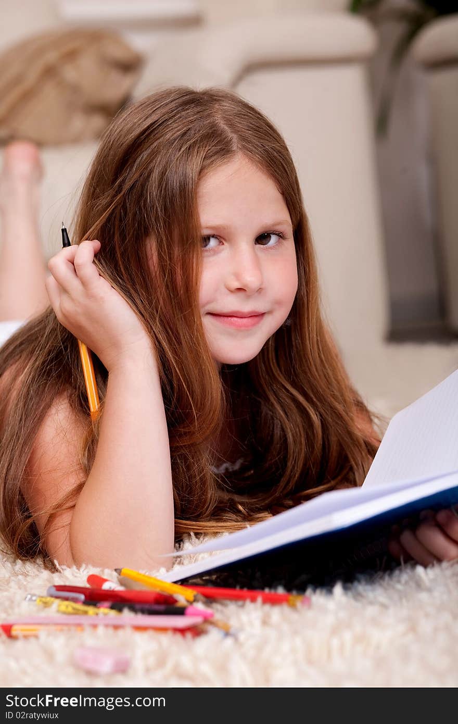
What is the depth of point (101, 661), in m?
0.938
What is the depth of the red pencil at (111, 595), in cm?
100.5
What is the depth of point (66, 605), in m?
0.997
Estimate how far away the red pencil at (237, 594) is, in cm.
99.7
